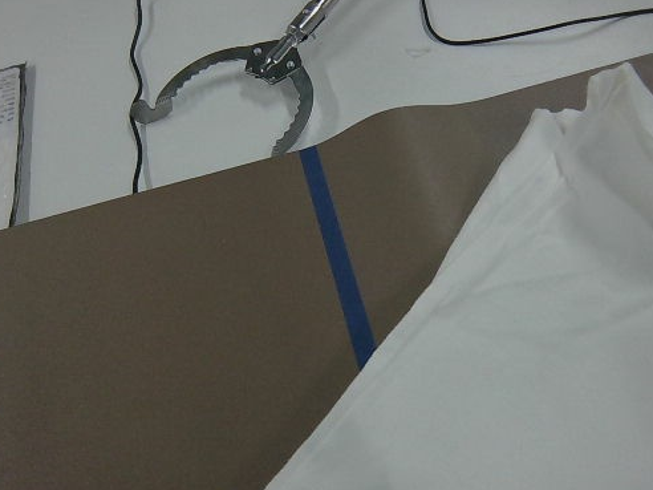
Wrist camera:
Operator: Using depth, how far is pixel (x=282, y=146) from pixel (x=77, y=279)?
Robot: about 20.8 cm
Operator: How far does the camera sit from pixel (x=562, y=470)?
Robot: about 23.4 cm
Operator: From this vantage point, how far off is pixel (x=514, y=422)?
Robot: about 24.7 cm
